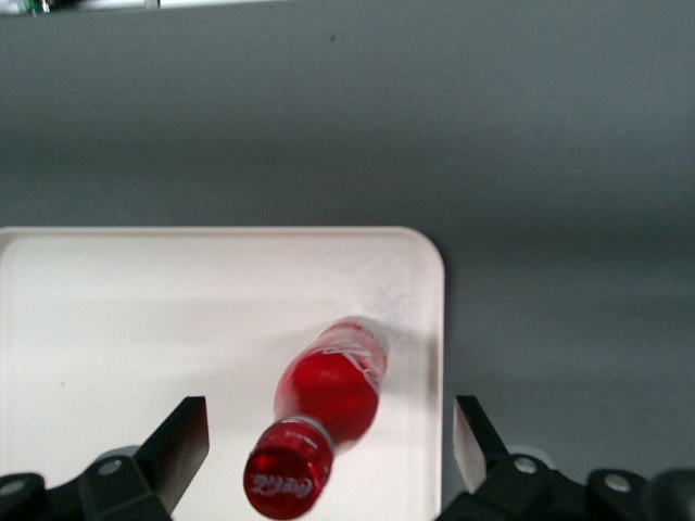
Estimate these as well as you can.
how far away is the tray near 130,326 from the camera in this shot
(A) 67.6 centimetres
(B) 33.5 centimetres
Answer:
(B) 33.5 centimetres
whether point 637,141 is farther from the viewer than the bottle near 331,391
(A) Yes
(B) No
Answer:
(A) Yes
how about point 77,309, is it farther than 76 centimetres from the camera
(A) No
(B) Yes
Answer:
(A) No
Can you tell how far point 104,271 is from the camera?
(A) 131.1 centimetres
(B) 66.5 centimetres
(C) 33.7 centimetres
Answer:
(C) 33.7 centimetres
What's the range from the camera to point 281,246?
(A) 15.5 centimetres
(B) 32.4 centimetres
Answer:
(B) 32.4 centimetres
From the camera, how far is point 260,422?
(A) 151.3 centimetres
(B) 32.6 centimetres
(C) 326.1 centimetres
(D) 70.2 centimetres
Answer:
(B) 32.6 centimetres
The bottle near 331,391 to the tray near 130,326, how far?
(A) 11.2 centimetres
(B) 21.8 centimetres
Answer:
(B) 21.8 centimetres
